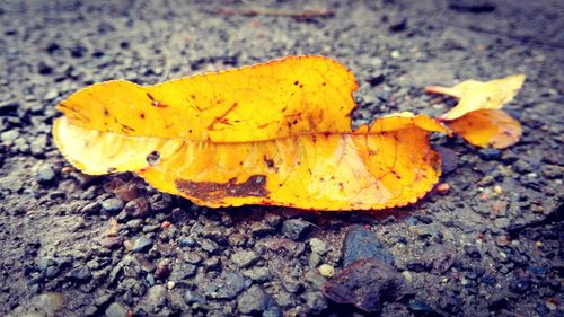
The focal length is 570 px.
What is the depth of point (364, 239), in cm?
9.6
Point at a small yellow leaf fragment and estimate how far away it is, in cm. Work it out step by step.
Pixel: (483, 111)
Edges: (425, 88), (521, 129)
Size in pixels = √((521 − 425)² + (129 − 88)²) = 104 px
True size ≈ 2.2 cm
Distance = focal length × true size ÷ size in pixels = 570 × 2.2 ÷ 104 = 12.1 cm
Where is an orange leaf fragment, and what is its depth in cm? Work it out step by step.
Pixel: (253, 138)
Edges: (56, 121), (439, 158)
Size in pixels = √((439 − 56)² + (158 − 121)²) = 385 px
True size ≈ 6.7 cm
Distance = focal length × true size ÷ size in pixels = 570 × 6.7 ÷ 385 = 9.9 cm
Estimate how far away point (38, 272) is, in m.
0.091
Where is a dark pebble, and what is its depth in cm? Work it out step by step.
Pixel: (366, 284)
Edges: (323, 288), (404, 282)
Size in pixels = √((404 − 323)² + (288 − 282)²) = 81 px
True size ≈ 1.3 cm
Distance = focal length × true size ÷ size in pixels = 570 × 1.3 ÷ 81 = 9.1 cm
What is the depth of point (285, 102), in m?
0.096
